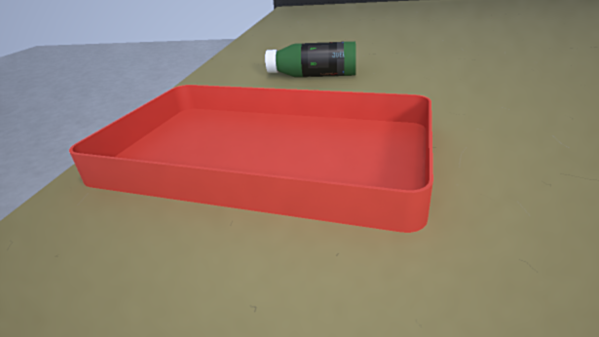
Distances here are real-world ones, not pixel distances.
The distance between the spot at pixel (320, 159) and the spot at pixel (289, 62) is 21.0 cm.
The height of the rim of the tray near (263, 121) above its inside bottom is 2.7 cm.
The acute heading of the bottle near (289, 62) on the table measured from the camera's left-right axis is 6°.
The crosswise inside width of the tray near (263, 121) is 14.8 cm.
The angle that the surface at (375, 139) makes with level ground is 0°.
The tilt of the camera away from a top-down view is 58°.
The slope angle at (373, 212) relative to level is 90°.
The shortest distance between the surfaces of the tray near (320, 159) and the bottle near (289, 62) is 10.5 cm.
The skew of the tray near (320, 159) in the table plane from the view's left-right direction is 18°.
